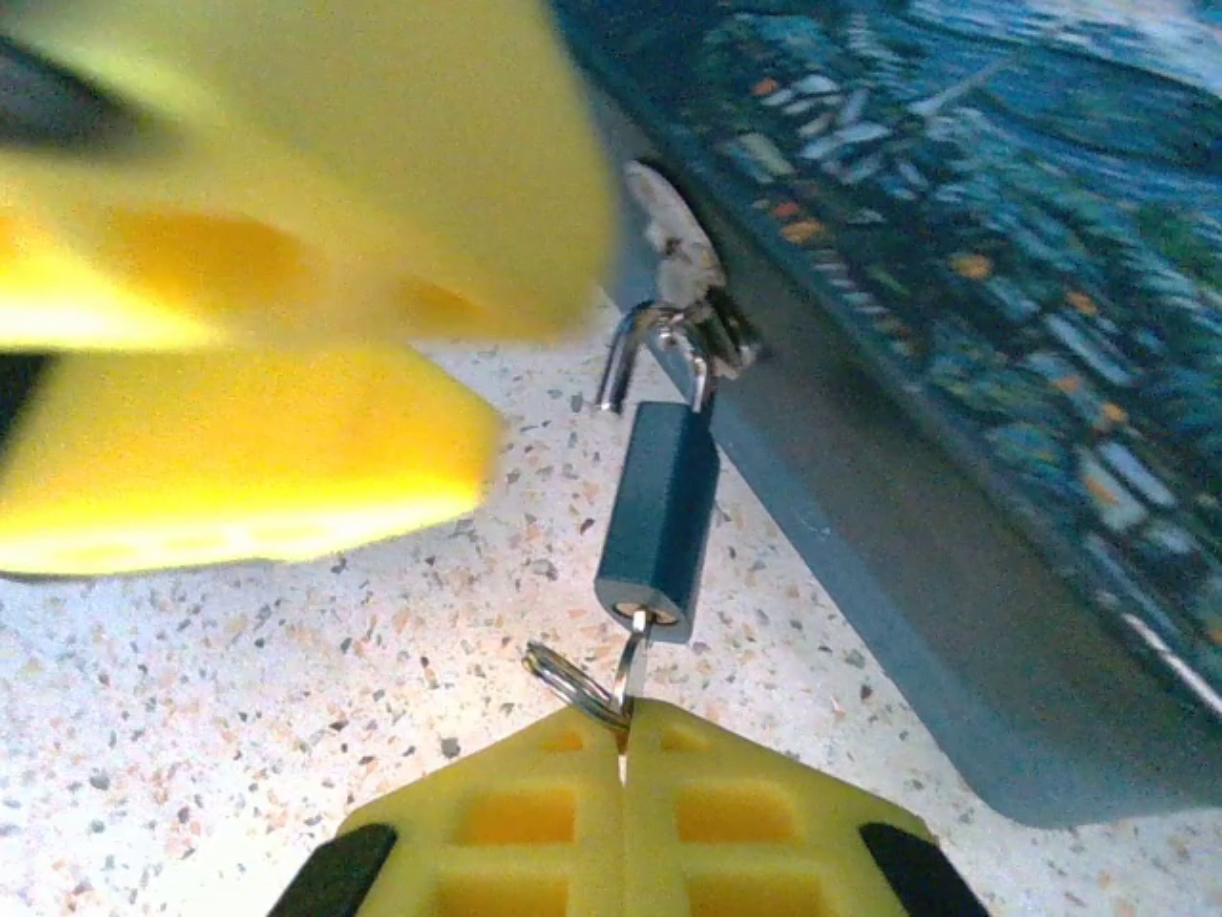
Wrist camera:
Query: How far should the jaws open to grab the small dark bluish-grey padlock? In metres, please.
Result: 0.012 metres
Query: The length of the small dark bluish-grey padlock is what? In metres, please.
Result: 0.026 metres
